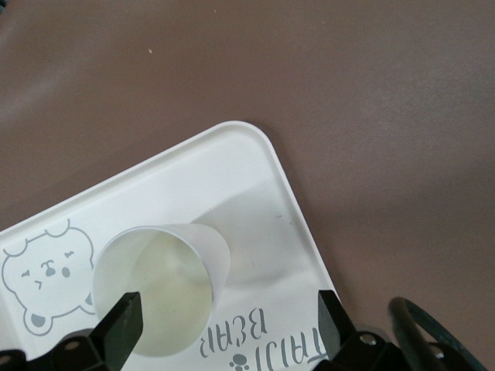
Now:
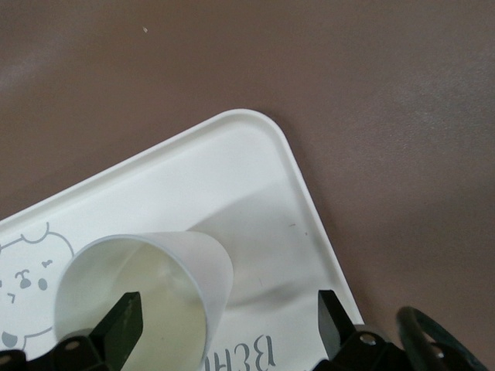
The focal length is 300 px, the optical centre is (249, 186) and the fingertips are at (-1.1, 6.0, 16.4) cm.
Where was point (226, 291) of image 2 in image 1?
[225, 272]
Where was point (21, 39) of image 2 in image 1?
[39, 59]
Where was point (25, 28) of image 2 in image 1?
[43, 49]
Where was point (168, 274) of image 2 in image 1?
[175, 260]
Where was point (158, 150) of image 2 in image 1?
[164, 156]
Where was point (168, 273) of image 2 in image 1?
[175, 259]
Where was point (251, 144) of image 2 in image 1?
[243, 150]
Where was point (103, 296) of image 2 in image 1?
[125, 280]
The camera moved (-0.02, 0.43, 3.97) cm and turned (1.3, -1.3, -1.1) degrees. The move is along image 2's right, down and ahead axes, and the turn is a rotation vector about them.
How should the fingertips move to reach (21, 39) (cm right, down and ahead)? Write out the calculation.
In image 1: (39, 59)
Lens distortion: small
With the camera's turn undone = (39, 59) rotated by (-1.3, 1.3, 1.1) degrees = (53, 65)
Shift in x = 53 - 21 = 32 px
Pixels from centre = 53 - 249 = -196 px
Depth = (focal length · move right - pixels from centre · move ahead) / shift = (300 · (-0.02) - (-196) · 3.97) / 32 = (-6 - (-778.12)) / 32 = 772.12 / 32 = 24.1 cm
Right of the camera ≈ -18.5 cm
Down from the camera ≈ -11.9 cm
Offset = (right, down, depth) - fingertips = (-18.5, -11.9, 24.1) - (-1.1, 6.0, 16.4) = (-17.4, -17.9, 7.7) cm
Is that point where the fingertips would close? no
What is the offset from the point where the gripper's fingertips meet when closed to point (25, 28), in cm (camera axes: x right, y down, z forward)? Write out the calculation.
In image 1: (43, 49)
Lens distortion: small
With the camera's turn undone = (43, 49) rotated by (-1.3, 1.3, 1.1) degrees = (57, 55)
Shift in x = 57 - 25 = 32 px
Pixels from centre = 57 - 249 = -192 px
Depth = (focal length · move right - pixels from centre · move ahead) / shift = (300 · (-0.02) - (-192) · 3.97) / 32 = (-6 - (-762.24)) / 32 = 756.24 / 32 = 23.6 cm
Right of the camera ≈ -17.7 cm
Down from the camera ≈ -12.6 cm
Offset = (right, down, depth) - fingertips = (-17.7, -12.6, 23.6) - (-1.1, 6.0, 16.4) = (-16.6, -18.6, 7.2) cm
Is that point where the fingertips would close? no
